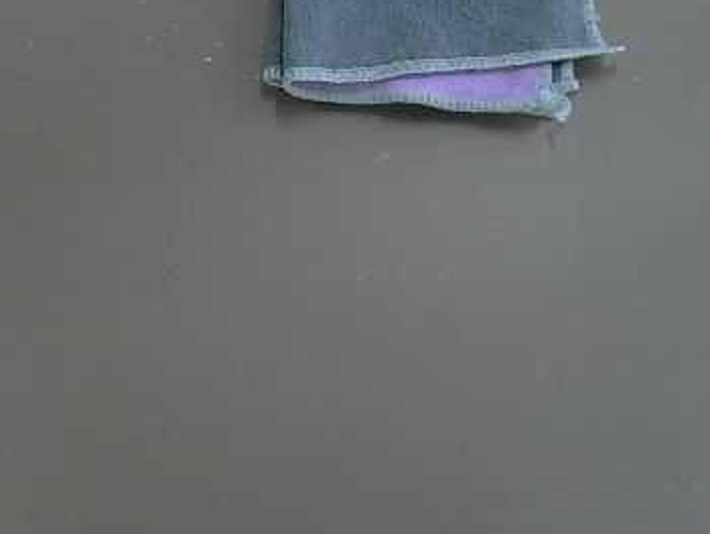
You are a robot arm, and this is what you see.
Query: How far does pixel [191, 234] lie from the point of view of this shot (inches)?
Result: 14.4 inches
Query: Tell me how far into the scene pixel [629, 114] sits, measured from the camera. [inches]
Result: 15.2 inches
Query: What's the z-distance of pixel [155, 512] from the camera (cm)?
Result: 32.6 centimeters
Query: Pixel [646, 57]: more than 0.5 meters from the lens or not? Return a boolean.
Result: false
